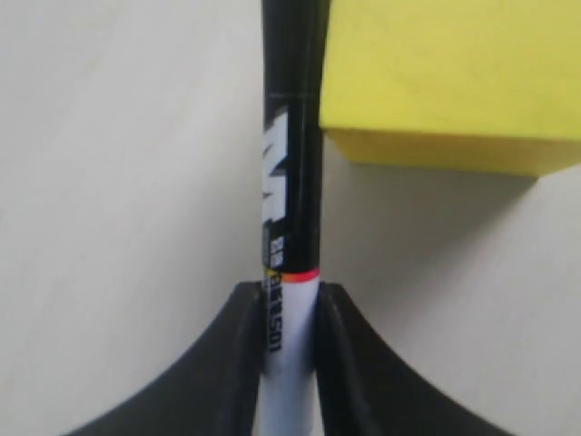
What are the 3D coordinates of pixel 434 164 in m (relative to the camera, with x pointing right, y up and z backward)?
(0.045, 0.010, -0.137)

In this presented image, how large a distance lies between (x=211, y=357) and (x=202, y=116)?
106 mm

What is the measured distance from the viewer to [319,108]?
0.088 m

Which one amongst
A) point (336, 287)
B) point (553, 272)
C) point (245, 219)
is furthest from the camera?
point (245, 219)

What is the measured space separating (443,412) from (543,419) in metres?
0.093

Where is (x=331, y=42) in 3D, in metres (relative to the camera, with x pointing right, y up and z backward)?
(0.008, 0.030, -0.086)

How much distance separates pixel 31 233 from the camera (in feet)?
0.595

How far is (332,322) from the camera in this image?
0.094 meters

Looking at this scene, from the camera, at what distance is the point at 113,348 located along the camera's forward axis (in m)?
0.169

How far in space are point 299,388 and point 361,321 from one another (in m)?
0.023

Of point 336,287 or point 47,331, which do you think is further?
point 47,331

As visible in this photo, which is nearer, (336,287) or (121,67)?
(336,287)

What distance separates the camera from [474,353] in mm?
139

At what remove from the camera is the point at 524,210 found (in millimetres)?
138

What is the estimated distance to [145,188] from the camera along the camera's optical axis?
0.558 ft

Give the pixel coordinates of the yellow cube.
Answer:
[454,74]

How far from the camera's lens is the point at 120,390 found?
167 millimetres

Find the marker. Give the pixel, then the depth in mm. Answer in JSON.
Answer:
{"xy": [292, 182], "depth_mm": 91}

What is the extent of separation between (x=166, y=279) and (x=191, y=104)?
0.216 feet
